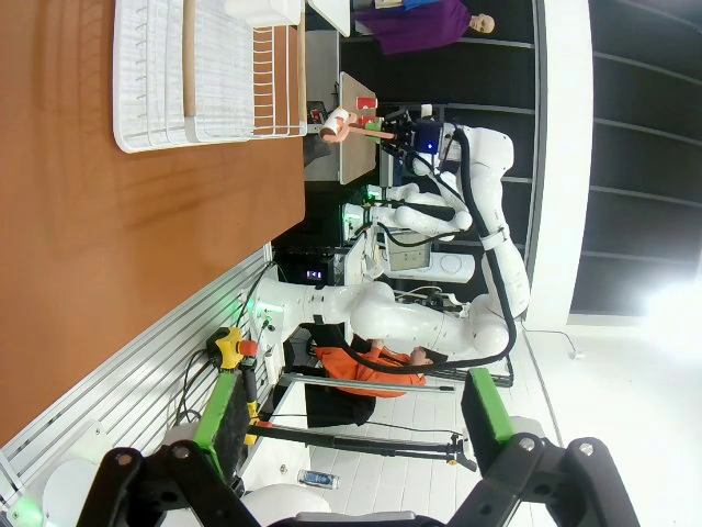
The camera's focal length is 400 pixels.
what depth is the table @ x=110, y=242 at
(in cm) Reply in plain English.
Seen from the camera, the table @ x=110, y=242 lies at a depth of 44.6 centimetres.
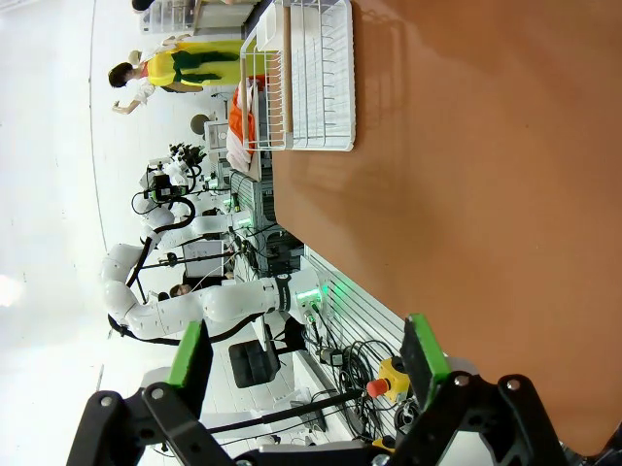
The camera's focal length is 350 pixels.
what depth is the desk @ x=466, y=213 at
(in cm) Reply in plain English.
Seen from the camera, the desk @ x=466, y=213 lies at a depth of 42.0 centimetres.
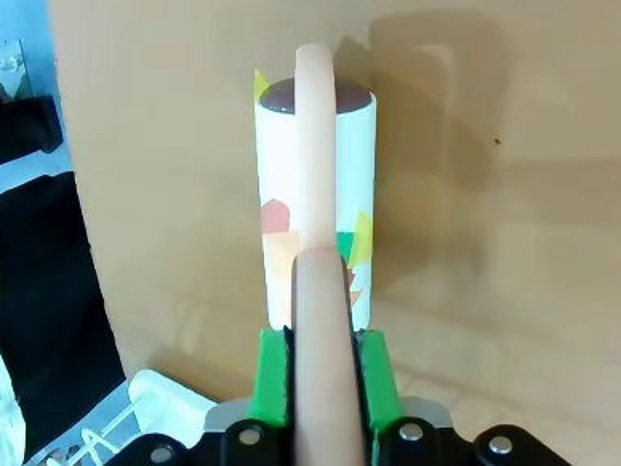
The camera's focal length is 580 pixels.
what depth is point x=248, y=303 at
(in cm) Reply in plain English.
Seen from the camera, point x=248, y=303 lies at a depth of 32.1 centimetres.
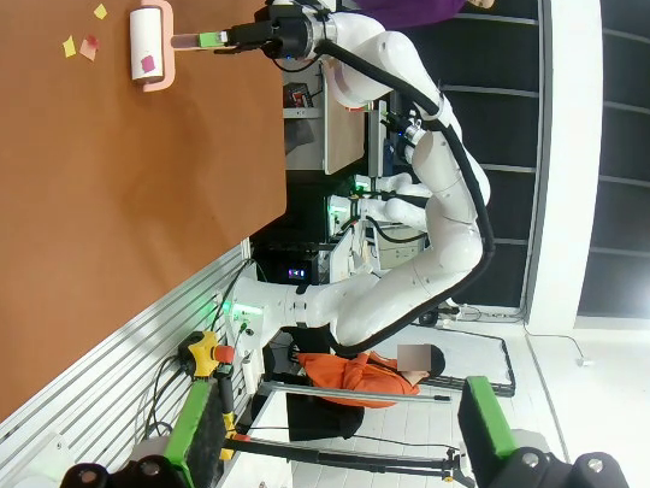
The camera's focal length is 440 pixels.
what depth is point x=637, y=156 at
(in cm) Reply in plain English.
Seen from the camera, point x=637, y=156 lies at a depth of 354.5 centimetres.
